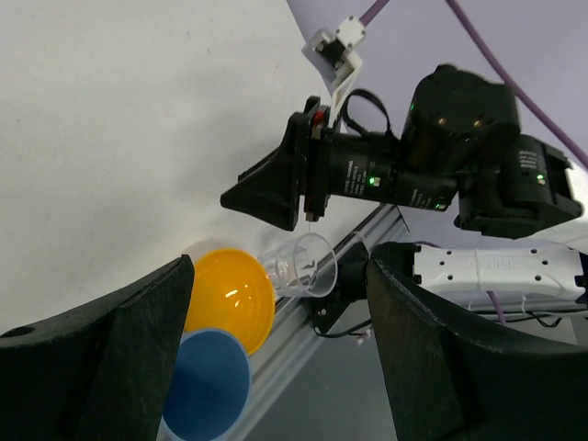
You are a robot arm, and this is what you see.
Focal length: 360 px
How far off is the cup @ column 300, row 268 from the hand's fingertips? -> 346 mm
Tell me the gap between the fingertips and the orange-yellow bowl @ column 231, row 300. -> 312 mm
